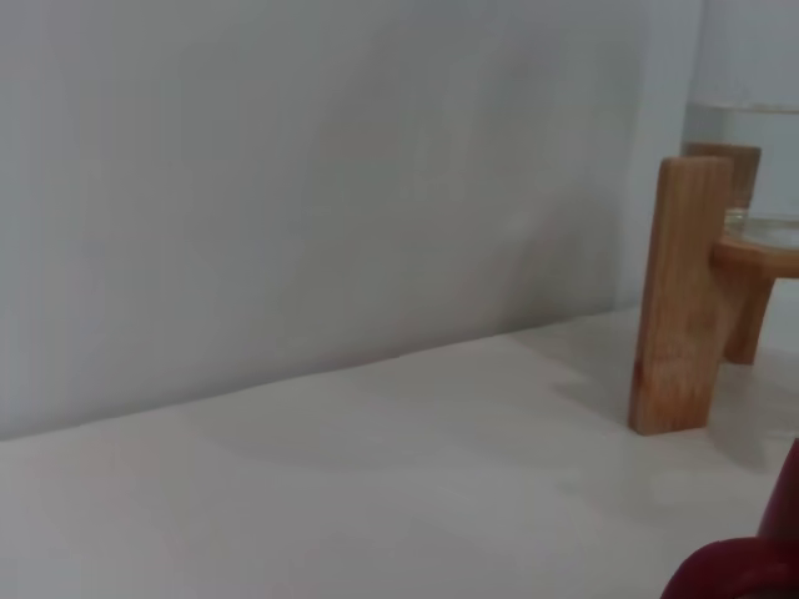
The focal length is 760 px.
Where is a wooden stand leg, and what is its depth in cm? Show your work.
Pixel: (692, 306)
Edge pixels: (678, 429), (713, 157)
Apparent size = √((713 - 678)² + (429 - 157)²) = 274 px
True size ≈ 14.1 cm
Distance = focal length · true size / apparent size = 760 · 14.1 / 274 = 39.1 cm
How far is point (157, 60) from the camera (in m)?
0.376
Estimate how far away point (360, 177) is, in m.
0.455
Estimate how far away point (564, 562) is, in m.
0.292
